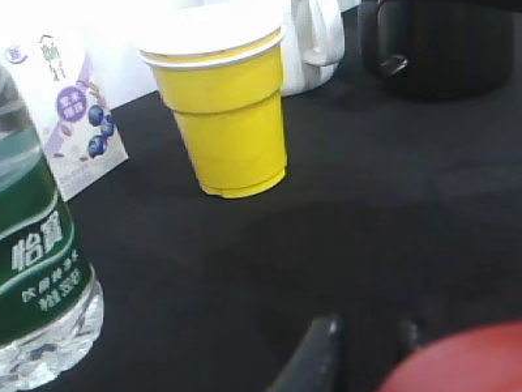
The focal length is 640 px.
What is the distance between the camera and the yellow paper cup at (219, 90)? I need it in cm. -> Around 29.8 cm.
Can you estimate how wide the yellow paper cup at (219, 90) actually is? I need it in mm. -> That'd be about 55 mm.
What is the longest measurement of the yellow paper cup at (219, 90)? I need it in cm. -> About 10.1 cm.
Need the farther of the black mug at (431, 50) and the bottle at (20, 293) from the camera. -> The black mug is more distant.
